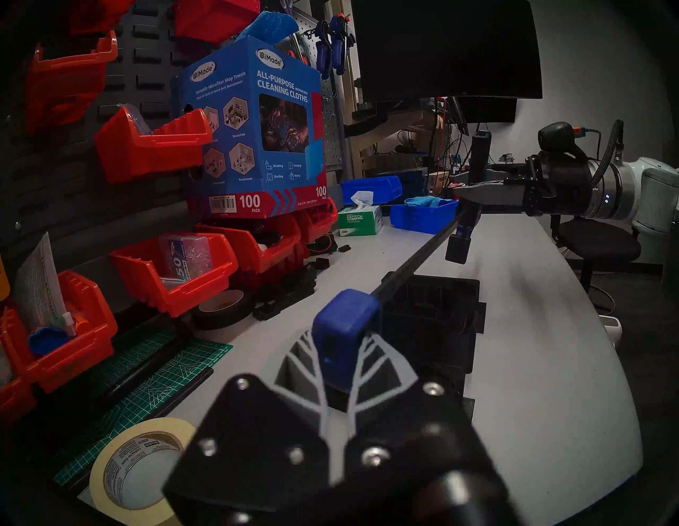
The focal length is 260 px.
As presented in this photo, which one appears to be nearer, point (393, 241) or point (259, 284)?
point (259, 284)

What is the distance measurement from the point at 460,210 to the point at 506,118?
2400mm

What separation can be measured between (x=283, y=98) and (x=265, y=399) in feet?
1.293

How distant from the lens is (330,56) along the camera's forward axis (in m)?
0.702

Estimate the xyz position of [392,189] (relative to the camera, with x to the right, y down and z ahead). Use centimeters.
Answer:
(17.3, -23.7, 80.7)

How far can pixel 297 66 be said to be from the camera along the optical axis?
365 millimetres

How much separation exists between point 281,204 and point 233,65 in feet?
0.642

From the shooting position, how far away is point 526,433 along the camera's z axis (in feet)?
0.578

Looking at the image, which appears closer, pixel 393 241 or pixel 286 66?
pixel 286 66

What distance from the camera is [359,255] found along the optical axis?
25.11 inches

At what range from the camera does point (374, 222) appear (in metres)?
0.774

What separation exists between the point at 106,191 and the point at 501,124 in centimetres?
272.9

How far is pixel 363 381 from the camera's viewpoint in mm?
84

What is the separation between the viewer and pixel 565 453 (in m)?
0.147

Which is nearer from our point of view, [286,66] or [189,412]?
[189,412]

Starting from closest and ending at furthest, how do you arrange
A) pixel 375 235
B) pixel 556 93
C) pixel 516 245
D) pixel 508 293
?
1. pixel 508 293
2. pixel 516 245
3. pixel 375 235
4. pixel 556 93

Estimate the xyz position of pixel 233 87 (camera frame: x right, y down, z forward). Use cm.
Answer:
(-13.7, -23.1, 30.5)

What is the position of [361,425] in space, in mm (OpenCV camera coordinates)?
(6, 44, 67)

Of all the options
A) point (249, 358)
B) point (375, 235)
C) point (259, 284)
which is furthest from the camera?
point (375, 235)

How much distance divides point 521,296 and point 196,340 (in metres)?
0.502

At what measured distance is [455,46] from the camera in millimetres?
625

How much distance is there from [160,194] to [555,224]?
5.809 ft

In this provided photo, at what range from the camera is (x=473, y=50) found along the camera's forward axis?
631 millimetres
